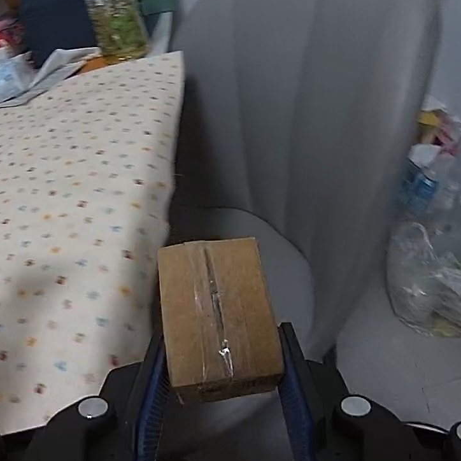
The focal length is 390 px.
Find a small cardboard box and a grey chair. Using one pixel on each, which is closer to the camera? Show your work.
Small cardboard box: pixel (216, 318), depth ~ 10.5 cm
Grey chair: pixel (302, 83), depth ~ 51.3 cm
Depths: 10.5 < 51.3
Closer: small cardboard box
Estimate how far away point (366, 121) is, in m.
0.368
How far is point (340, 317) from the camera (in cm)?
48.9
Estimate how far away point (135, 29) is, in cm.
58.7
